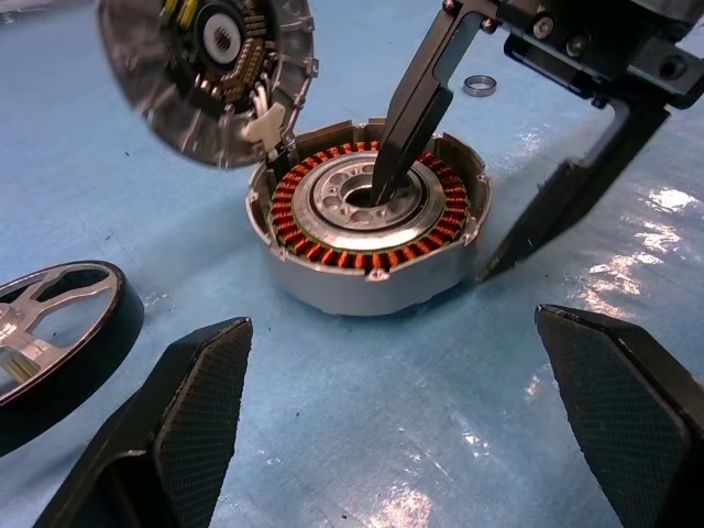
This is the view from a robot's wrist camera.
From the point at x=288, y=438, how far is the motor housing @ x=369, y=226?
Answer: Straight line: 80 mm.
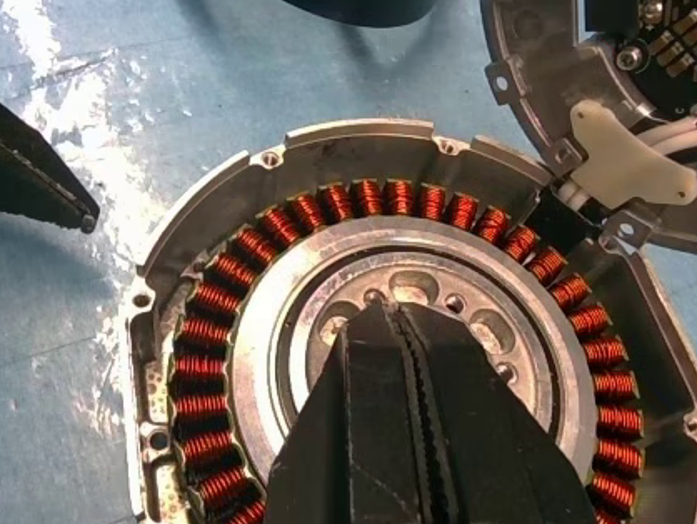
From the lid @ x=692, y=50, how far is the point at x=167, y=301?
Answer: Straight line: 95 mm.
